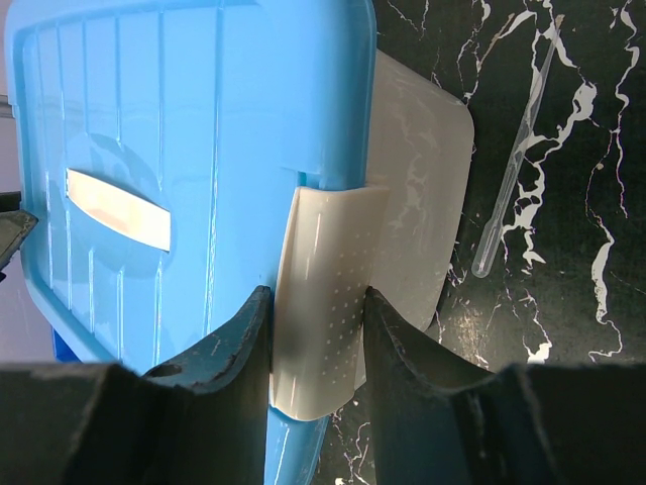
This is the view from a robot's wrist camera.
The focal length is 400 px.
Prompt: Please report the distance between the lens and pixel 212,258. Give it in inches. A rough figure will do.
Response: It's roughly 7 in from the lens.

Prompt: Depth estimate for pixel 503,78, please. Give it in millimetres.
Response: 249 mm from the camera.

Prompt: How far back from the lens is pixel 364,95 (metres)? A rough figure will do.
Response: I'd estimate 0.12 m.

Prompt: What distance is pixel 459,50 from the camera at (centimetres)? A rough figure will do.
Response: Roughly 26 cm from the viewpoint.

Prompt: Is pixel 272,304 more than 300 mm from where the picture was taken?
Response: No

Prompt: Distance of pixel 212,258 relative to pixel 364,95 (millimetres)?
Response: Around 92 mm, point to point.

